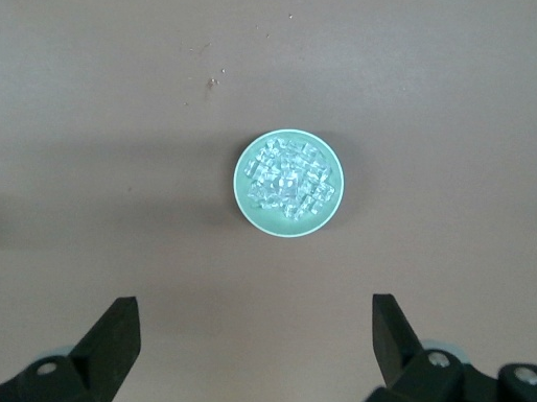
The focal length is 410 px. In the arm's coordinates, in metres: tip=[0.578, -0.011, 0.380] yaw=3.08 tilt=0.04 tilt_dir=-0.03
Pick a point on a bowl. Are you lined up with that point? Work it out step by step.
Bowl: pixel (288, 184)
Spot straight below the gripper: (283, 170)
Error right in the picture ≈ 0.007 m
Error up in the picture ≈ -0.019 m
Picture right, in the arm's axes = (cos(yaw), sin(yaw)) = (cos(3.08), sin(3.08)) = (-0.998, 0.062)
Picture up, in the arm's axes = (-sin(yaw), cos(yaw)) = (-0.062, -0.998)
Move = error right × picture right + error up × picture up = 0.007 × (-0.998, 0.062) + (-0.019) × (-0.062, -0.998) = (-0.006, 0.019) m
Target = tip + move = (0.578, -0.011) + (-0.006, 0.019) = (0.572, 0.008) m
Distance to move = √((-0.006)² + 0.019²) = 0.01992 m
Lined up (within 0.02 m)? 0.01992 < 0.02, so yes
